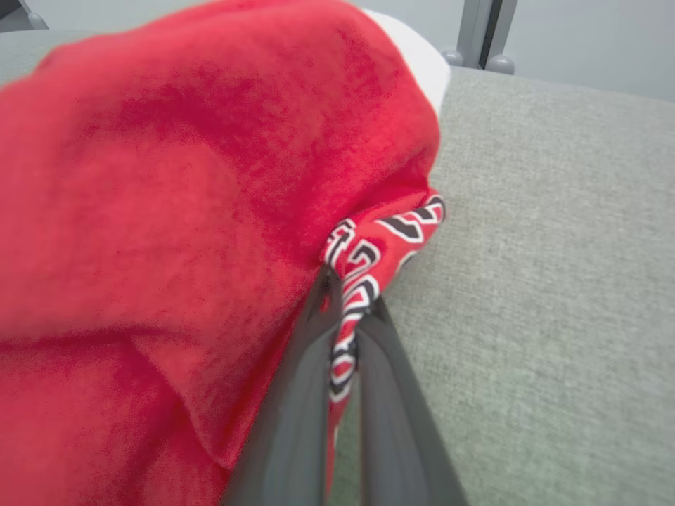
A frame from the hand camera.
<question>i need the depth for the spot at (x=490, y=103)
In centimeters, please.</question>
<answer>20.4 cm</answer>
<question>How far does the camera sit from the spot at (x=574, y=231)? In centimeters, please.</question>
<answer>13.8 cm</answer>
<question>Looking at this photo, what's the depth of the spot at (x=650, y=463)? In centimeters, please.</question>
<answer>9.1 cm</answer>
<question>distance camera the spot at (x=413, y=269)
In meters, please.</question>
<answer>0.133 m</answer>
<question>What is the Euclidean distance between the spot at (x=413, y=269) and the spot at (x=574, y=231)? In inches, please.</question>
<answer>2.8 in</answer>
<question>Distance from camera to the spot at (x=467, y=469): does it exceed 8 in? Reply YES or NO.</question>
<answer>NO</answer>
